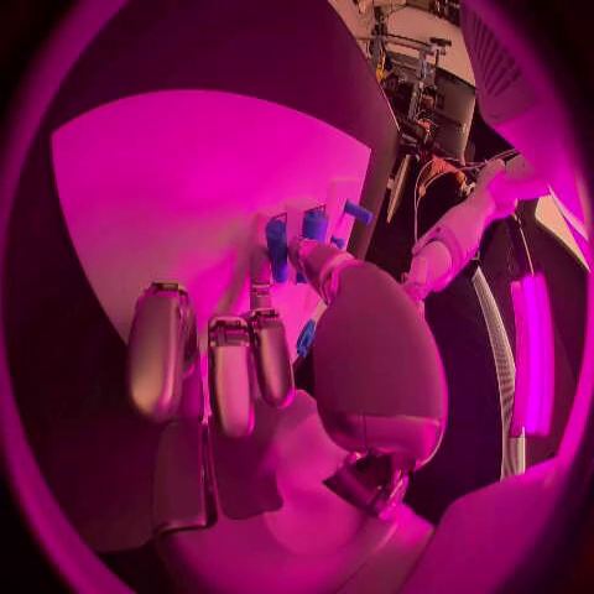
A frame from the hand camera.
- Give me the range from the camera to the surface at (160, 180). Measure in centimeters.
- 5.7 cm.
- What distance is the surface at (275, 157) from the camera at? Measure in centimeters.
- 10.8 cm.
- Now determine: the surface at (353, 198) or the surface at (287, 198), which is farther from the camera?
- The surface at (353, 198).
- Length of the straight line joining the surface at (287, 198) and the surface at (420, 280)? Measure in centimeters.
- 32.9 cm.
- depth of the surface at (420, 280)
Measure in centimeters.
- 30.0 cm.
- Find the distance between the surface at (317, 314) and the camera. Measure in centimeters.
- 37.3 cm.
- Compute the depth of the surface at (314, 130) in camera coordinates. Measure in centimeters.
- 12.5 cm.
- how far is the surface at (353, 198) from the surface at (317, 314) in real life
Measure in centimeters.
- 21.0 cm.
